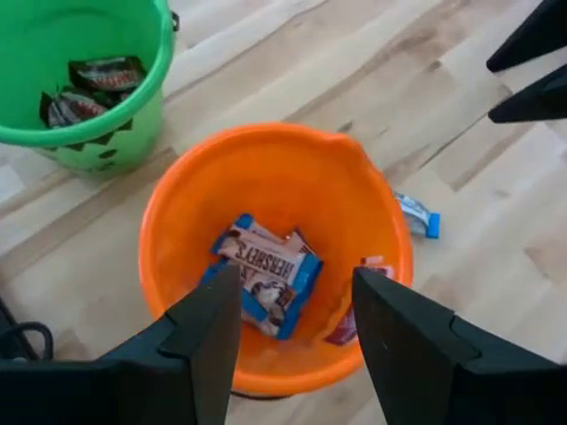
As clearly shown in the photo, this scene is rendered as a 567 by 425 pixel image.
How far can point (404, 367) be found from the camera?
3.01 inches

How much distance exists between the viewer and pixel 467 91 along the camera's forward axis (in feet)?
1.503

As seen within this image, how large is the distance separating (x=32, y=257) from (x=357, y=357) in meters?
0.298

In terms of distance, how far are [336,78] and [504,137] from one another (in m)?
0.203

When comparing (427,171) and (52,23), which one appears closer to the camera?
(52,23)

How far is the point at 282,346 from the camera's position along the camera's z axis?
30.4cm

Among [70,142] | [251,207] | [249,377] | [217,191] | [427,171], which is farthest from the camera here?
[427,171]

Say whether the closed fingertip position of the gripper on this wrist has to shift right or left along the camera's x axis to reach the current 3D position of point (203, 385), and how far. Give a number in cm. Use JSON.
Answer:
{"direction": "left", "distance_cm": 1.8}

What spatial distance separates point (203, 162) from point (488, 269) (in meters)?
0.309

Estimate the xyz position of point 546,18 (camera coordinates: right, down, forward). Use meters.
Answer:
(0.169, -0.125, 0.255)

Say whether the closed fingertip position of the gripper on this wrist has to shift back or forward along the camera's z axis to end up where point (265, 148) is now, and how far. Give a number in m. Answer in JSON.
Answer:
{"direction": "forward", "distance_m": 0.155}

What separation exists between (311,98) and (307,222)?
6.33 inches

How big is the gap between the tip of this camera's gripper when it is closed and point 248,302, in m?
0.213

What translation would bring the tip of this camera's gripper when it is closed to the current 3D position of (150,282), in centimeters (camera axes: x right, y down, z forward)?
(-8.0, 2.0, 10.5)

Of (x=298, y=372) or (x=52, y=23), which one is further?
(x=52, y=23)

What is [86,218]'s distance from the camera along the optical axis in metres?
0.353

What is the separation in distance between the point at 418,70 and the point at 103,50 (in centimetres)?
34.6

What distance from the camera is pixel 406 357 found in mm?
75

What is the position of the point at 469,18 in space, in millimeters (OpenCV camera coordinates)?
(234, -245, 493)

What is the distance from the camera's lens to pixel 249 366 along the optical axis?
0.751ft

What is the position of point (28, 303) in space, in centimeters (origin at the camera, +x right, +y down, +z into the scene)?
(-22.6, 8.1, 32.4)

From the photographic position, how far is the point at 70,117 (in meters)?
0.332

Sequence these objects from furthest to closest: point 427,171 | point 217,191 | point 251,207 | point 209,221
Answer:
1. point 427,171
2. point 251,207
3. point 209,221
4. point 217,191

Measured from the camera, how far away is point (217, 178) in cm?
27.4

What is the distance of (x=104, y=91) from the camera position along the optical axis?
1.180 feet

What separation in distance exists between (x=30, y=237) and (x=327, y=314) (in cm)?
27.9

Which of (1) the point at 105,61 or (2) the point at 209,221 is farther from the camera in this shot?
(1) the point at 105,61
